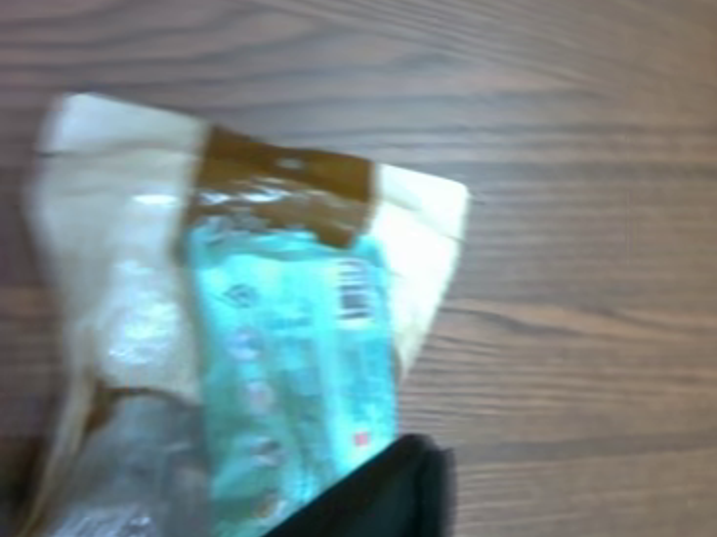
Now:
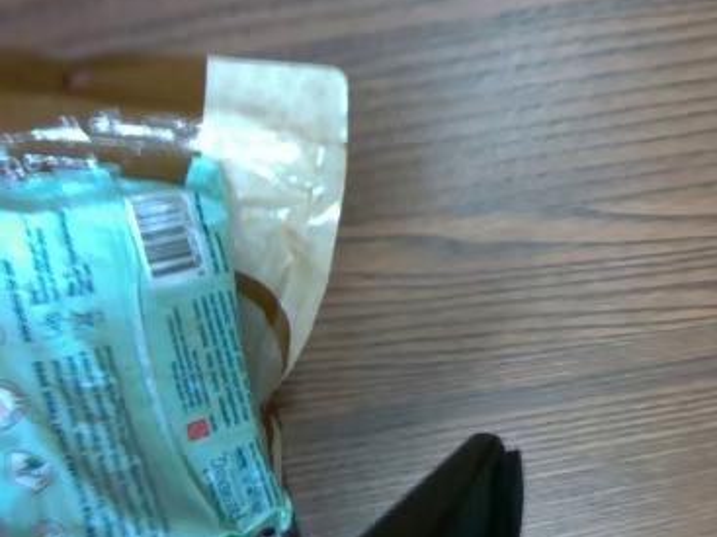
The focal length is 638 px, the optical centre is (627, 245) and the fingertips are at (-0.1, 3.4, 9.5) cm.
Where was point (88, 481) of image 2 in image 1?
[306, 464]
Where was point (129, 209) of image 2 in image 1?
[332, 268]
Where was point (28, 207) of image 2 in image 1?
[274, 257]
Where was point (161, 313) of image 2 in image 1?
[344, 347]
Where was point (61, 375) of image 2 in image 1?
[291, 384]
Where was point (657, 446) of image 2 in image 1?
[630, 503]
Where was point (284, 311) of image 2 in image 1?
[401, 359]
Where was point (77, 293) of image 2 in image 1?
[302, 324]
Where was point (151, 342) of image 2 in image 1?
[339, 368]
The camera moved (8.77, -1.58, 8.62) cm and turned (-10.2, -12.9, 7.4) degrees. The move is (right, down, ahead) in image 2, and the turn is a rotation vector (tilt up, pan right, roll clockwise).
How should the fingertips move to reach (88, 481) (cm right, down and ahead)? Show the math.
Same point in image 1: (306, 464)
Lens distortion: small
Without the rotation = (306, 464) rotated by (10.2, 12.9, -7.4) degrees = (500, 357)
Parallax in x = 500 − 88 = 412 px
Pixels from centre = 500 − 627 = -127 px
Depth = (focal length × move right − pixels from centre × move ahead) / parallax = (638 × 8.77 − (-127) × 8.62) / 412 = (5595.26 − (-1094.74)) / 412 = 6690 / 412 = 16.2 cm
Right of the camera ≈ -13.9 cm
Down from the camera ≈ 6.1 cm
Offset = (right, down, depth) − fingertips = (-13.9, 6.1, 16.2) − (-0.1, 3.4, 9.5) = (-13.8, 2.7, 6.7) cm
Between the fingers? no
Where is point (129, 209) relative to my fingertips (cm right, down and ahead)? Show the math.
Same point in image 1: (332, 268)
Lens distortion: small
Without the rotation = (332, 268) rotated by (10.2, 12.9, -7.4) degrees = (489, 183)
Parallax in x = 489 − 129 = 360 px
Pixels from centre = 489 − 627 = -138 px
Depth = (focal length × move right − pixels from centre × move ahead) / parallax = (638 × 8.77 − (-138) × 8.62) / 360 = (5595.26 − (-1189.56)) / 360 = 6784.82 / 360 = 18.8 cm
Right of the camera ≈ -14.9 cm
Down from the camera ≈ -1.1 cm
Offset = (right, down, depth) − fingertips = (-14.9, -1.1, 18.8) − (-0.1, 3.4, 9.5) = (-14.8, -4.5, 9.3) cm
Between the fingers? no
